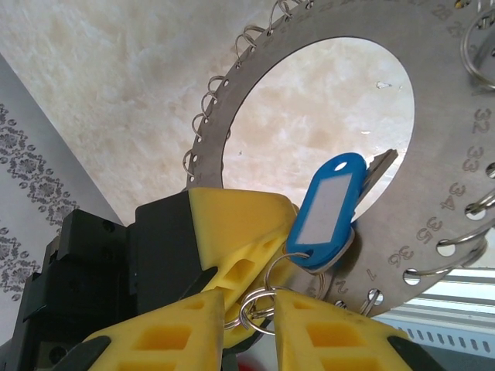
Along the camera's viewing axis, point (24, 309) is 0.109m out.
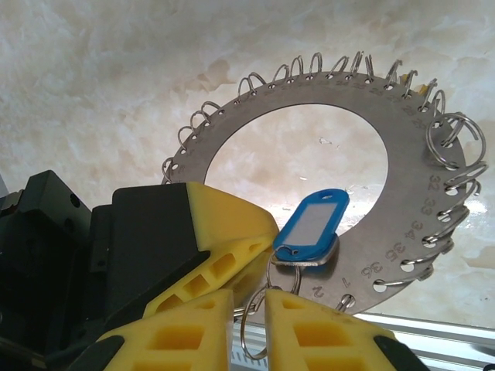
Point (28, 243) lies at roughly 0.100m from the camera.
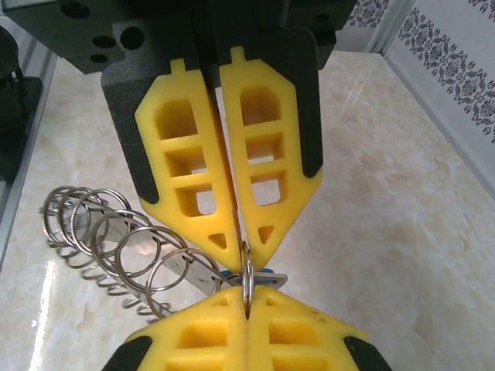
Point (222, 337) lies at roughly 0.072m from the camera.
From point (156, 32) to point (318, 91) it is 0.045m.
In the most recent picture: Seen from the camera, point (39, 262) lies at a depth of 0.321m.
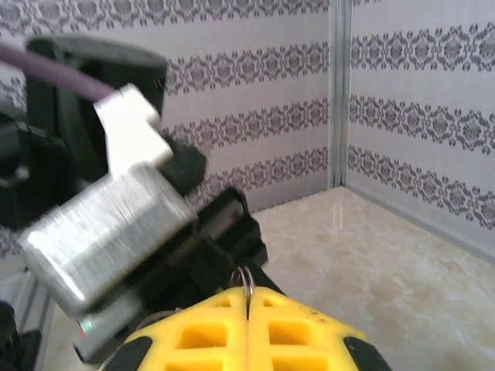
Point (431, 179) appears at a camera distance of 0.628m.
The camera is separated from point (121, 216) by 0.083m.
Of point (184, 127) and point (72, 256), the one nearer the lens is point (72, 256).
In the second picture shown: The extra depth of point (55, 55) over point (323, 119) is 0.119m.
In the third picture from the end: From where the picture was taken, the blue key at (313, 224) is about 0.116m away.
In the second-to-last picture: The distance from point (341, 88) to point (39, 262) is 0.591m.
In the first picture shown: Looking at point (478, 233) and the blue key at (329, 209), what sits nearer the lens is point (478, 233).
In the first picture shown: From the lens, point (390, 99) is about 0.248m away.
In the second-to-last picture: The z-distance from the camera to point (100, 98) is 0.483m.
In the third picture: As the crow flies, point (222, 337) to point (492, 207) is 0.591m.
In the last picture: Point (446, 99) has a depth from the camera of 0.558m.
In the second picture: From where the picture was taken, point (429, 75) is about 0.234m away.
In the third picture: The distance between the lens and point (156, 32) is 0.078m.
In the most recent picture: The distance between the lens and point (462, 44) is 0.511m.
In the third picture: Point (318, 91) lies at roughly 0.082m from the camera.
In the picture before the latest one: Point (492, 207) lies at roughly 0.497m from the camera.
